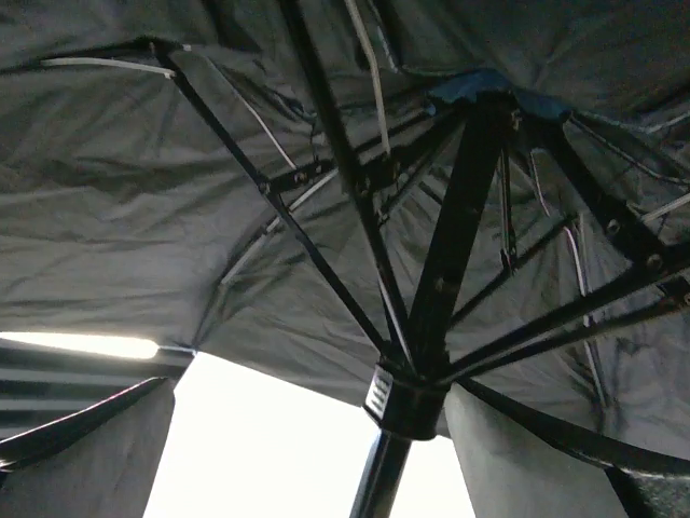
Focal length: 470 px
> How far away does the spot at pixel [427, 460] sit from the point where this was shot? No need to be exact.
~0.60 m
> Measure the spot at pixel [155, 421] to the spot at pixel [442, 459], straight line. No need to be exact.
~0.55 m
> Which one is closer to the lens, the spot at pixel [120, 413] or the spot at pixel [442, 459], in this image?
the spot at pixel [120, 413]
